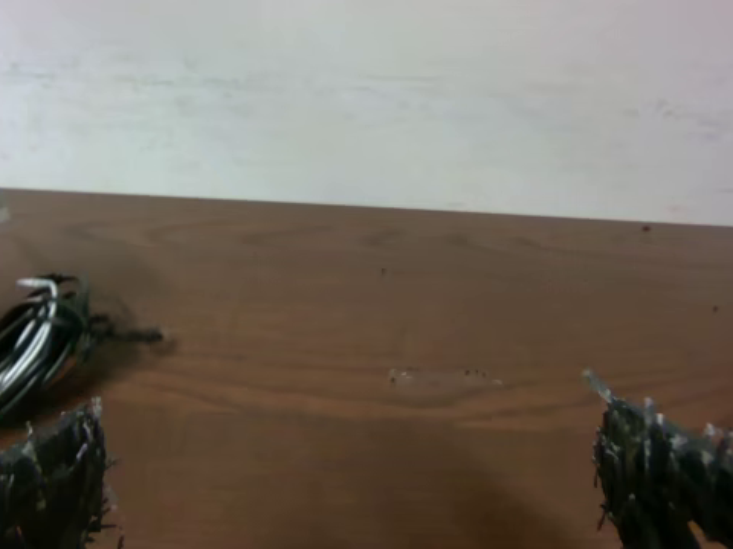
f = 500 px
Question: What's the distance to the spot at (38, 488) from the camera position?
Answer: Around 76mm.

Question: What's the distance to the spot at (176, 316) from the camera position?
Answer: Around 399mm.

Question: What's the distance to the spot at (419, 371) from the camera position?
Answer: Around 364mm.

Question: What's the distance to the spot at (316, 147) from the camera position?
Answer: Around 576mm.

Question: What's the distance to the spot at (109, 202) from the camera position?
Answer: Around 580mm.

Question: What's the distance to the spot at (720, 113) from the camera position?
Answer: Around 560mm.

Question: 300mm: is the spot at (440, 235) farther than that from the camera? (Y/N)
Answer: Y

